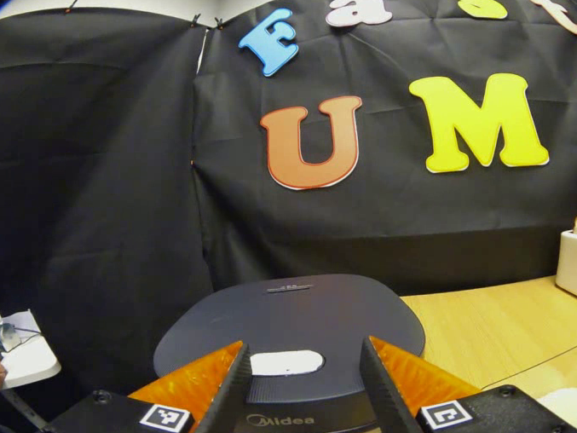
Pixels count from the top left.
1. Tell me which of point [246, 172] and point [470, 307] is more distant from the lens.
point [246, 172]
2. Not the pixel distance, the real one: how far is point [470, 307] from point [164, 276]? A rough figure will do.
88 centimeters
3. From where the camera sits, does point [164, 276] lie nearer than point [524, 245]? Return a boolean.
false
